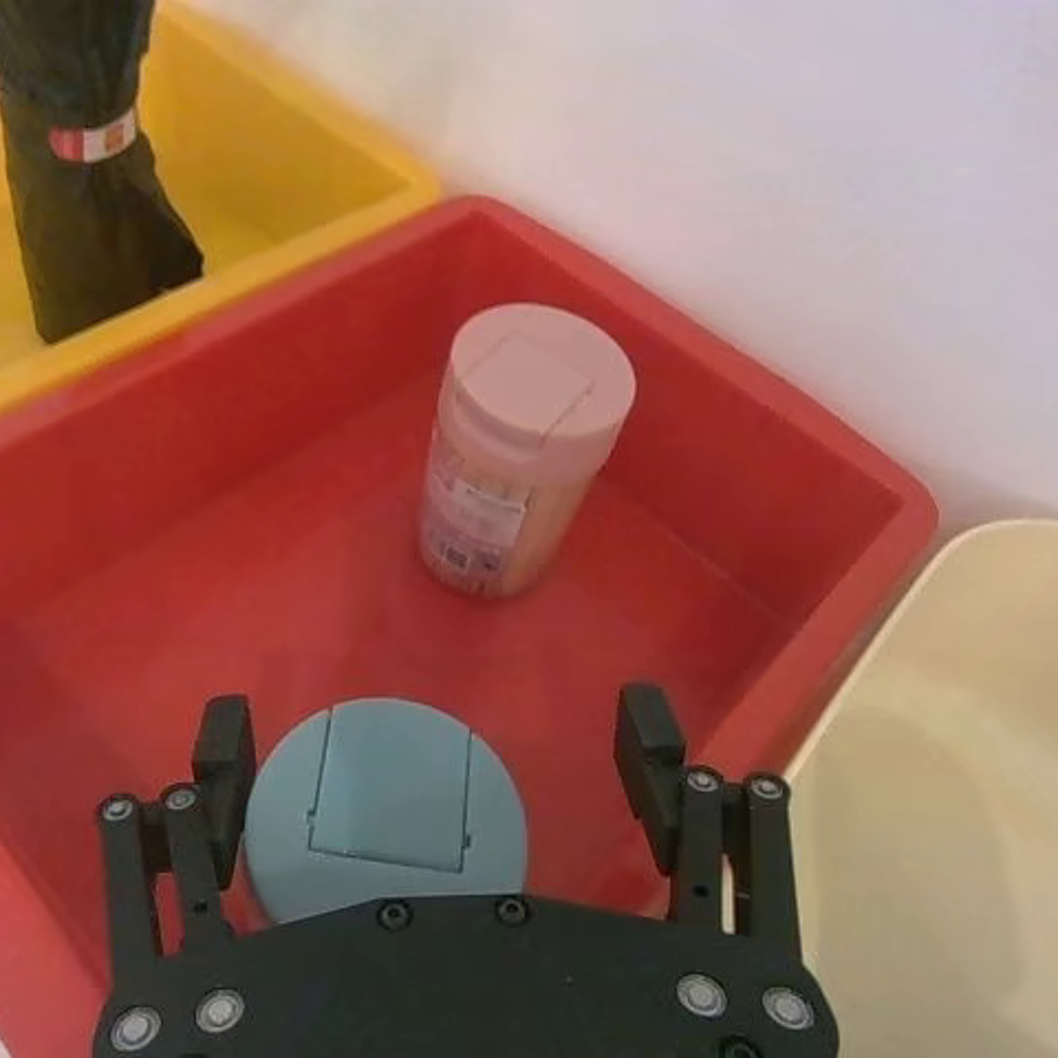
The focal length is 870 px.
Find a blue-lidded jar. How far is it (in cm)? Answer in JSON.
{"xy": [384, 807], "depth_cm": 15.0}
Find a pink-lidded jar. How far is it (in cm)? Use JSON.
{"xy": [519, 450], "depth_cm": 21.8}
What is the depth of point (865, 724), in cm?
26.6
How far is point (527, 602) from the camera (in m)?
0.276
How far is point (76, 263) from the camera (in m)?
0.279
